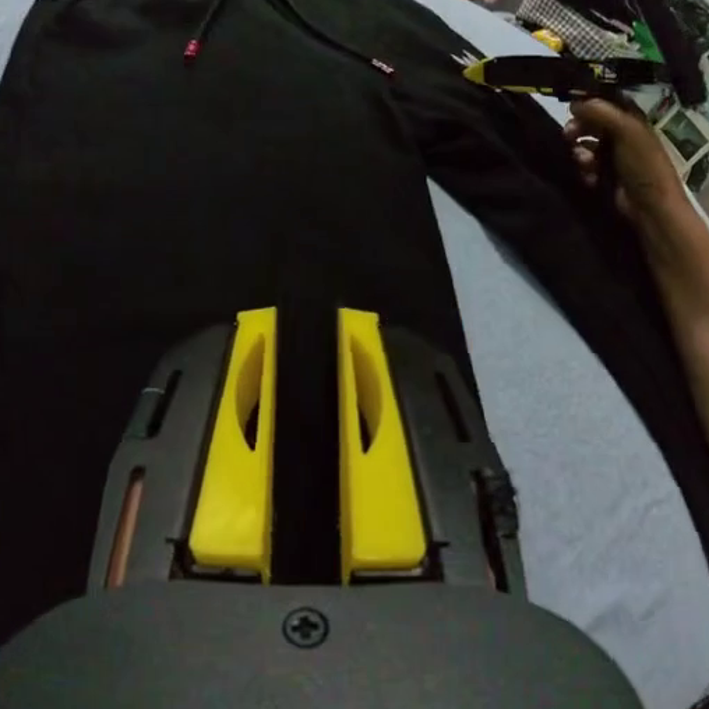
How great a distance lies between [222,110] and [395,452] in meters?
0.211

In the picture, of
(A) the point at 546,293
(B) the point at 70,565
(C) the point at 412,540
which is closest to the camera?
(C) the point at 412,540

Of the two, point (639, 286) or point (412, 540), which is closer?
point (412, 540)

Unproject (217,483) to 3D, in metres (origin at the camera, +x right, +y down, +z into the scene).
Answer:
(-0.026, 0.026, 0.072)

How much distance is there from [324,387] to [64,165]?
0.172m

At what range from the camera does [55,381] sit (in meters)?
0.123

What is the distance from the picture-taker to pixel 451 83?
0.859 ft

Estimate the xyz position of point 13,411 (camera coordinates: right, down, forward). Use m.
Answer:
(-0.129, 0.025, 0.113)

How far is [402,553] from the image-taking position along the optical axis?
2.58 inches

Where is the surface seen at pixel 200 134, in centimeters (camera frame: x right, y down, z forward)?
(-8.1, -11.9, 18.0)

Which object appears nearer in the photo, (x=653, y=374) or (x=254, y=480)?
(x=254, y=480)

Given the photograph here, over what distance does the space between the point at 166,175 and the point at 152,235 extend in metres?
0.037

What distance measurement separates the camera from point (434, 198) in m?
0.222

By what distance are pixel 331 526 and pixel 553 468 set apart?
11.7 cm

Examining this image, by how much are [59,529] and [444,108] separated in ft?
1.047

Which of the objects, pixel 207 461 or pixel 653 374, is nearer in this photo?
pixel 207 461

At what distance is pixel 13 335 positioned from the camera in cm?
12.1

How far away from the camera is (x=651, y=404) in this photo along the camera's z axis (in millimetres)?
224

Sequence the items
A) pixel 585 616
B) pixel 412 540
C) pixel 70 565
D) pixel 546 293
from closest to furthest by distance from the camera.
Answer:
1. pixel 412 540
2. pixel 70 565
3. pixel 585 616
4. pixel 546 293

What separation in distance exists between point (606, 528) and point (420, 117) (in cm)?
26.9

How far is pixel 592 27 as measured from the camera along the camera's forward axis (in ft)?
2.735

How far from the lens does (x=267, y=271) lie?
6.59 inches

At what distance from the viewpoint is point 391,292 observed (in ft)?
0.604
